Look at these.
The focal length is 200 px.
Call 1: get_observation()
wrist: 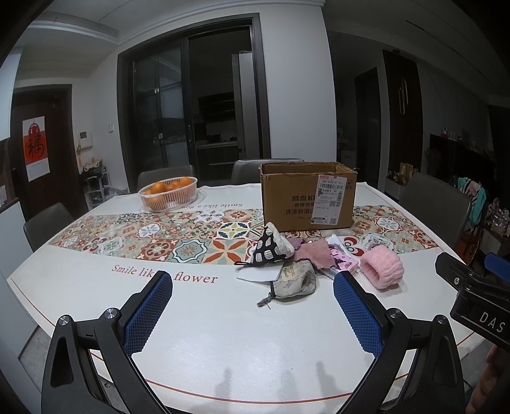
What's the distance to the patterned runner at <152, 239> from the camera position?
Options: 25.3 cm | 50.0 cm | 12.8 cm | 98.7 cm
50.0 cm

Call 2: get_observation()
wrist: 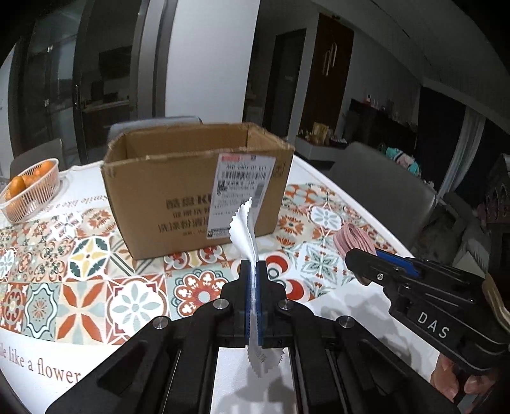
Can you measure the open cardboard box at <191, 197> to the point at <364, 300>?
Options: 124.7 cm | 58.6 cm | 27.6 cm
27.6 cm

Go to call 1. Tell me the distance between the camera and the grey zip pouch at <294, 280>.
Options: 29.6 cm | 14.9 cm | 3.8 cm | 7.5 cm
29.6 cm

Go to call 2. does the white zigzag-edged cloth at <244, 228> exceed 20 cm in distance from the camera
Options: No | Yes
No

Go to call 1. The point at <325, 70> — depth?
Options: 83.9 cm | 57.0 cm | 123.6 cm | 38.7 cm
123.6 cm

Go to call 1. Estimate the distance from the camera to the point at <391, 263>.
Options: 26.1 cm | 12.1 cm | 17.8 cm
26.1 cm

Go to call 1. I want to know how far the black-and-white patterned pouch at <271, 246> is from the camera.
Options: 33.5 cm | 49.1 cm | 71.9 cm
33.5 cm

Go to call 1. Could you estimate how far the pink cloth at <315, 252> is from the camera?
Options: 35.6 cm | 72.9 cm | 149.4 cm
35.6 cm

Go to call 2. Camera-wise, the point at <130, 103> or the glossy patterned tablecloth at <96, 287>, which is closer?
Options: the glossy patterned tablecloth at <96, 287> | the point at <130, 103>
the glossy patterned tablecloth at <96, 287>

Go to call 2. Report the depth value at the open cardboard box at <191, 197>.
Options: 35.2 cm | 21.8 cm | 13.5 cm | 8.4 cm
21.8 cm

